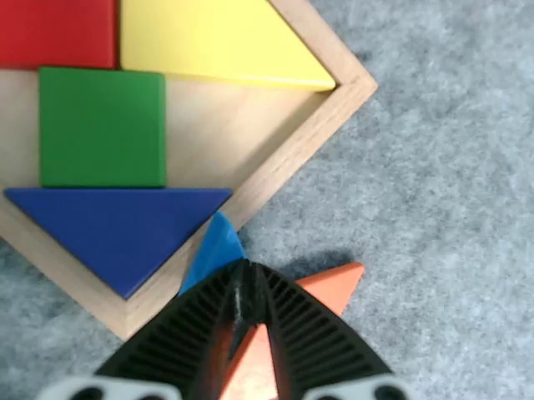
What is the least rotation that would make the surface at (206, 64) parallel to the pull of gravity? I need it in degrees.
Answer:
88 degrees
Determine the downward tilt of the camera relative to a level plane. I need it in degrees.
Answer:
79 degrees
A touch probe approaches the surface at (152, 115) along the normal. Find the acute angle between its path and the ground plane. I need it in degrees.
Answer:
87 degrees
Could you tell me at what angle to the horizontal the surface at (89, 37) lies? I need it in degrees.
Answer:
1 degree
